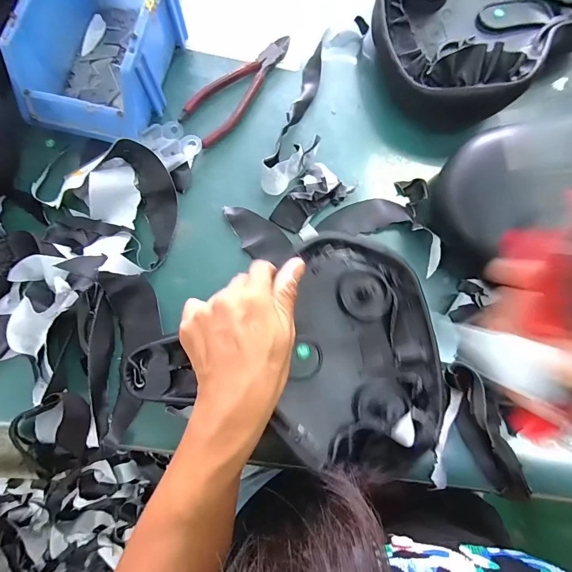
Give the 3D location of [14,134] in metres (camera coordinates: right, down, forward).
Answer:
(-0.259, -0.144, 0.312)

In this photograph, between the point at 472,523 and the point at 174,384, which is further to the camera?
the point at 472,523

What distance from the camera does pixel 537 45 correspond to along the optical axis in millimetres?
326

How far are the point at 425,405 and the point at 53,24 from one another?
19.28 inches

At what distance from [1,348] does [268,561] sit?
27.8 cm

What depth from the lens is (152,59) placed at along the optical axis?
0.32m

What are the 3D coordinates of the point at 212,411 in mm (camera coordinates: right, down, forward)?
(-48, 81, 222)

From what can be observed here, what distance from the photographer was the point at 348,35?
1.279 ft

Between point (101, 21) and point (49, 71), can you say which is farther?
point (101, 21)

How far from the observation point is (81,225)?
0.32 m

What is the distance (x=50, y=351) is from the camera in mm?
286

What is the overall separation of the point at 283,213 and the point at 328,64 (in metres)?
0.18

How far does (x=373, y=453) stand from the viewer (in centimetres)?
25.0

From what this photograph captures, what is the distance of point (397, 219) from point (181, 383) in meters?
0.25

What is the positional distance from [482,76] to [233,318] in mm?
314

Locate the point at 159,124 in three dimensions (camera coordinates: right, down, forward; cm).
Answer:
(-13.4, -17.1, 35.2)

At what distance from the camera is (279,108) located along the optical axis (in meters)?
0.37

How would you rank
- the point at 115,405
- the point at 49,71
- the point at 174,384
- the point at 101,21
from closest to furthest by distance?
the point at 174,384, the point at 115,405, the point at 49,71, the point at 101,21

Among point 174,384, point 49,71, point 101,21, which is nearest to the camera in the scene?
point 174,384

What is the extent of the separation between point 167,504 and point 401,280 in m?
0.24

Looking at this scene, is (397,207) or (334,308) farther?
(397,207)

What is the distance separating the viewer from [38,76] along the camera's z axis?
318 millimetres

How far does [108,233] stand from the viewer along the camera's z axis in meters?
0.32
